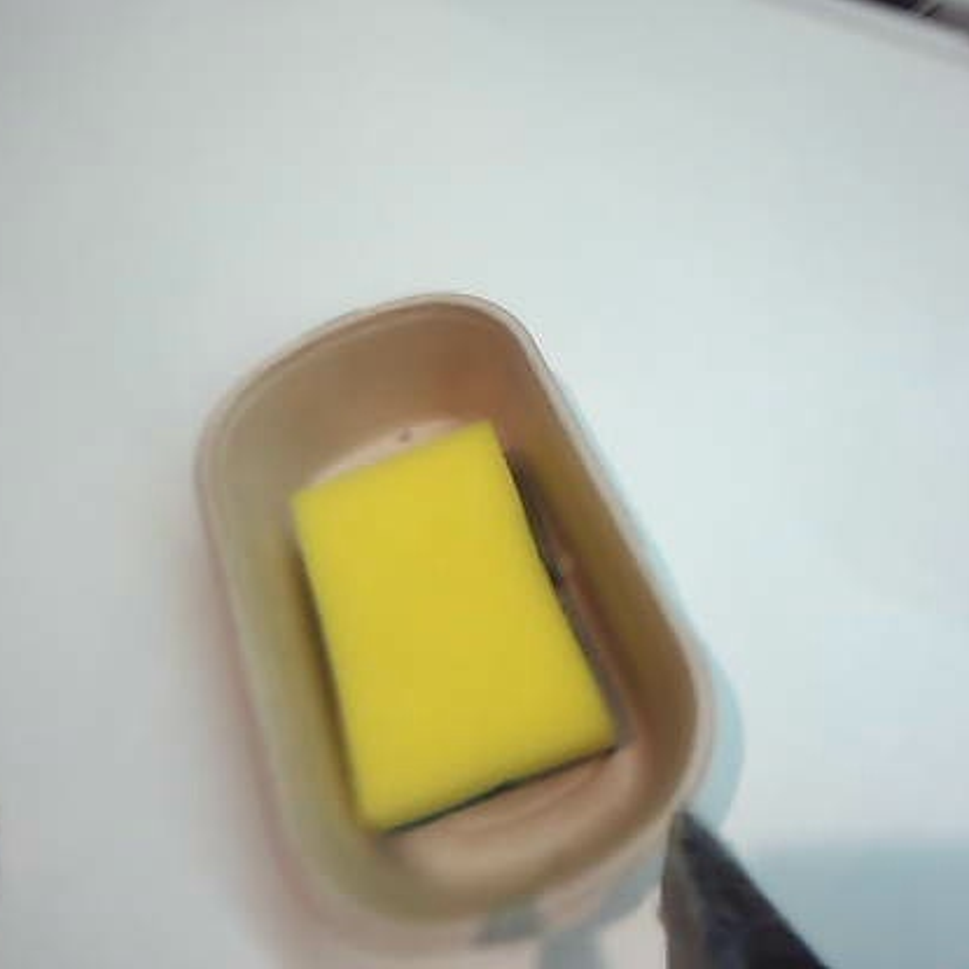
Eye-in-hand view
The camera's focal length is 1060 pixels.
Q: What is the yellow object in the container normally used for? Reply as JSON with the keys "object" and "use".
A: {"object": "sponge", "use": "scrubbing and cleaning dishes or surfaces"}
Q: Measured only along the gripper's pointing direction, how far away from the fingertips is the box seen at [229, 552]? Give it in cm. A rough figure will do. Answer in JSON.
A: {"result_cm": 18}
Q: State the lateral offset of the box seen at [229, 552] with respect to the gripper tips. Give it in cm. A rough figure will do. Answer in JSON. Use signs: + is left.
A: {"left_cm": 5}
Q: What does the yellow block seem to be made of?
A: Soft foam
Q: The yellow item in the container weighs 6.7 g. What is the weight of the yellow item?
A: 6.7 g
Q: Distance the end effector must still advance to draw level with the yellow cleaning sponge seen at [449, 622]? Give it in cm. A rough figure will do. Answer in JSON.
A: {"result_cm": 16}
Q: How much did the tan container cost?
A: Can't tell from the photo
